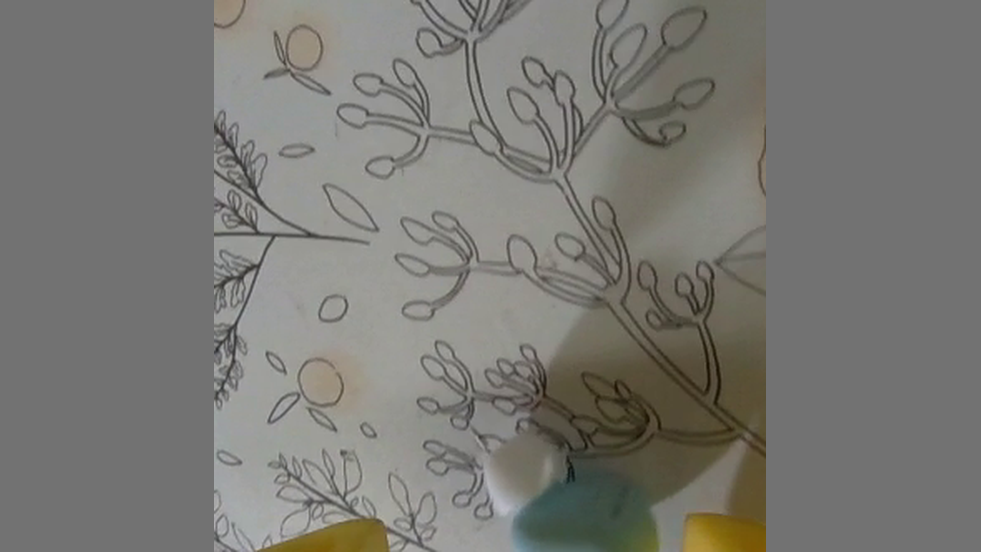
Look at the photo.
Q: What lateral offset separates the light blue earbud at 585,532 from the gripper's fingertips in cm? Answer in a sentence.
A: Taken left-right from the claw, the light blue earbud at 585,532 is located 0.7 cm right.
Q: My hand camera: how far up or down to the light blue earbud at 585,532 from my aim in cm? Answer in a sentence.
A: To bring the jaws onto the light blue earbud at 585,532 vertically in the wrist view, the gripper should travel 0.2 cm up.
